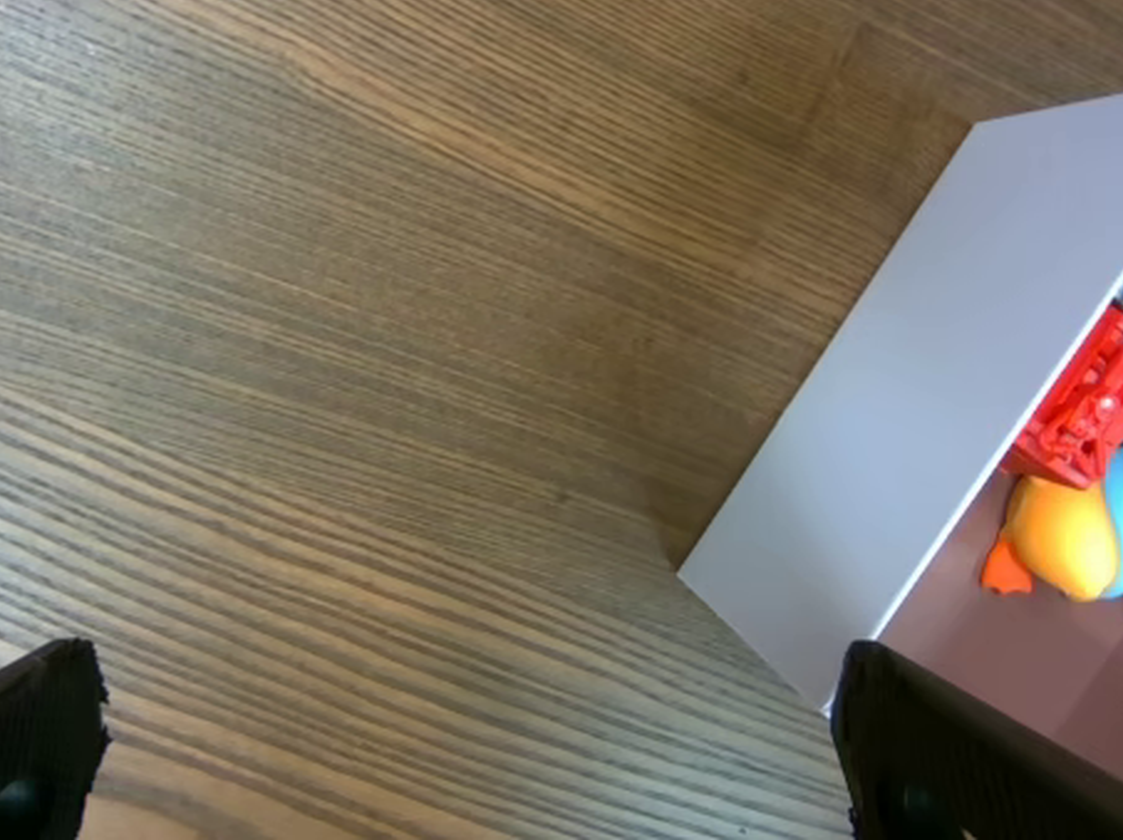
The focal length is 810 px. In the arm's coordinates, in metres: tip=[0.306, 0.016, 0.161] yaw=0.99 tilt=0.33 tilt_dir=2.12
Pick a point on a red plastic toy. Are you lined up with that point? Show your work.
Red plastic toy: at (1079, 427)
Spot straight below the gripper: (393, 415)
Gap right in the image: about 0.189 m
Gap up in the image: about 0.006 m
Image right, in the arm's axes = (cos(yaw), sin(yaw)) = (cos(0.99), sin(0.99)) = (0.549, 0.836)
Image up, in the arm's axes = (-sin(yaw), cos(yaw)) = (-0.836, 0.549)
Move = gap right * image right + gap up * image up = 0.189 * (0.549, 0.836) + 0.006 * (-0.836, 0.549) = (0.099, 0.161) m
Target = tip + move = (0.306, 0.016) + (0.099, 0.161) = (0.405, 0.177) m
Distance to move = sqrt(0.099^2 + 0.161^2) = 0.189 m
Lined up (within 0.02 m)? 0.189 >= 0.02, so no
